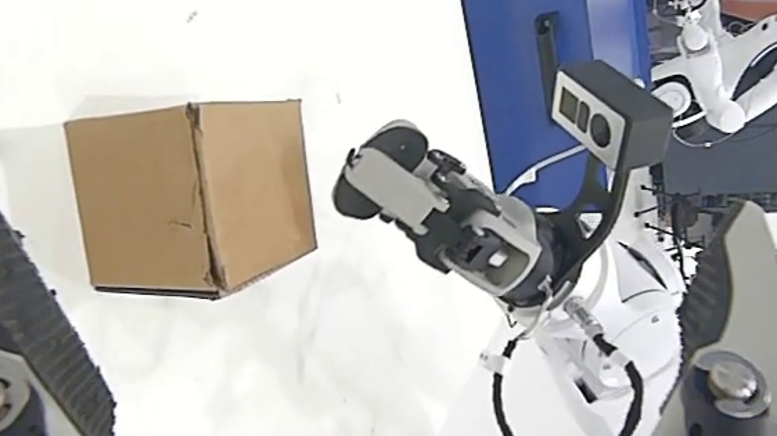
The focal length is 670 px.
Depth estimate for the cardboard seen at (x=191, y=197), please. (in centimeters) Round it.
~28 cm
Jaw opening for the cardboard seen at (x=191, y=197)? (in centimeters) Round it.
~11 cm
